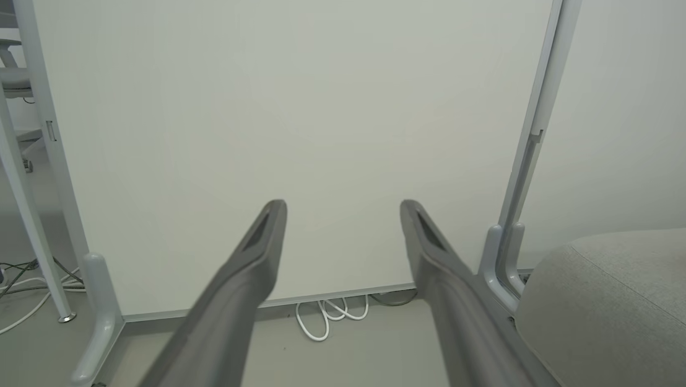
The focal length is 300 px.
How far away from the viewer does pixel x=339, y=212 sit?
A) 27.3 in
B) 18.3 in
A
Is the seat near x=625, y=320 set back farther from the camera than pixel x=84, y=162?
A) No
B) Yes
A
Tell me the distance from the viewpoint to pixel x=212, y=116.
A) 34.6 in
B) 14.2 in
C) 22.2 in
C
Is pixel x=635, y=8 nearer than 60 in to the camera or not?
A) Yes
B) No
A
What's the range from the camera to pixel x=103, y=191?
A) 22.6 in
B) 7.3 in
C) 4.2 in
D) 12.9 in
A
Say how far pixel x=84, y=162 is from the seat near x=625, y=320.
A) 76.0 in
B) 36.3 in
B
how far away is pixel x=121, y=112 from the camera in this shot
A) 36.8 in
B) 20.9 in
B
